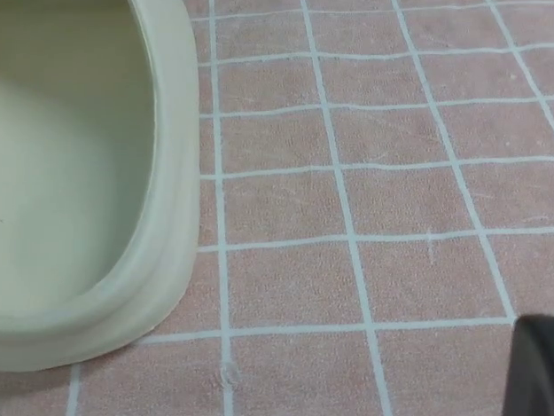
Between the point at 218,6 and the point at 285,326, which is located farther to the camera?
the point at 218,6

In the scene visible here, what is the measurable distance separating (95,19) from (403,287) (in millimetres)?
200

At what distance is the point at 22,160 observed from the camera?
30.1 centimetres

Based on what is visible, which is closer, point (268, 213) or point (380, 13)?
point (268, 213)

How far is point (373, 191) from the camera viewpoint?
1.048ft

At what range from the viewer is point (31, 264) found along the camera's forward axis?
266 mm

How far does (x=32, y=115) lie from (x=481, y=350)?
0.19 metres

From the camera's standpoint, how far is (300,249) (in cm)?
29.6

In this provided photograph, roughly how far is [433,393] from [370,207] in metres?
0.08

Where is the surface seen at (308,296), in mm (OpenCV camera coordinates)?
(11, 31, 281)

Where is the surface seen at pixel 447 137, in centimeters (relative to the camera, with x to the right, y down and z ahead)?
(7.2, -3.0, 34.2)

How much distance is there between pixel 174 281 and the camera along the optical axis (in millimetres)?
270

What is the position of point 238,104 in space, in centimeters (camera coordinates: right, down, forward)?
(-1.7, -4.6, 35.8)

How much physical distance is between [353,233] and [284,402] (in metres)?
0.08

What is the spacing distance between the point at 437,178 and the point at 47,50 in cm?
18.1

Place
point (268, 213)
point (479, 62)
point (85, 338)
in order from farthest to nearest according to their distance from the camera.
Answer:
point (479, 62)
point (268, 213)
point (85, 338)

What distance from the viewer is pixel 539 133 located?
344 mm

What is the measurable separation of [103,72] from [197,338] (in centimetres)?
13.8

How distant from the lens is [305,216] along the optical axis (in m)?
0.31

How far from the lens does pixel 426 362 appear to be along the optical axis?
10.31 inches

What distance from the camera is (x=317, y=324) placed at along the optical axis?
273mm

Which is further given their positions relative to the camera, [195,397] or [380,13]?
[380,13]

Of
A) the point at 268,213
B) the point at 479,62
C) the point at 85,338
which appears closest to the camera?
the point at 85,338
